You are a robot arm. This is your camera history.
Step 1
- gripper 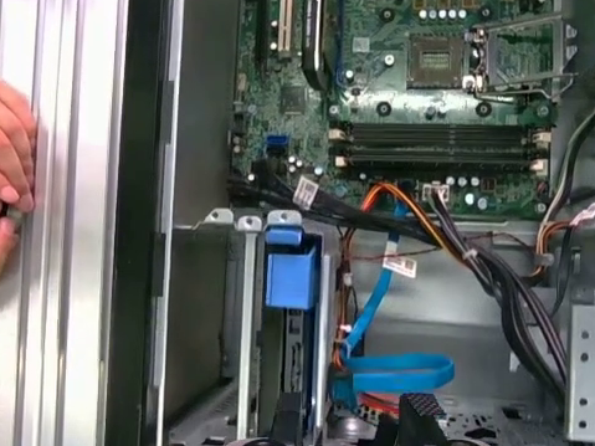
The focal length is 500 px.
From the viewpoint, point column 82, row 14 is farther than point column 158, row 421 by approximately 21 centimeters.
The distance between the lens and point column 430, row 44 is 37 centimeters.
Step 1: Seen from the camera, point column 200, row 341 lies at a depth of 35 centimeters.
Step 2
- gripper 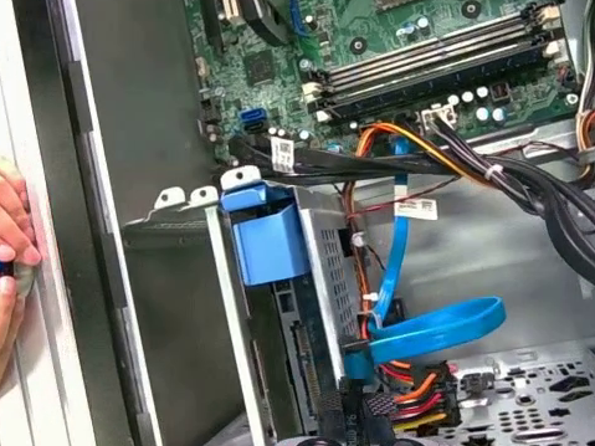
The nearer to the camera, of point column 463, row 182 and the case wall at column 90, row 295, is the case wall at column 90, row 295.
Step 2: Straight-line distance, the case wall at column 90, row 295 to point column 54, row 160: 6 centimeters.
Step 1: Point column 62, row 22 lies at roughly 46 centimeters from the camera.
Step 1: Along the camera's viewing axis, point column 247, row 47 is 40 centimeters out.
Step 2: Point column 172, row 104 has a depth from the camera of 32 centimeters.
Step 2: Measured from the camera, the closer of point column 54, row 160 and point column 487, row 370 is point column 54, row 160.
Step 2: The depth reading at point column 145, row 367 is 21 centimeters.
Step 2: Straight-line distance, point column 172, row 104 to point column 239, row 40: 8 centimeters.
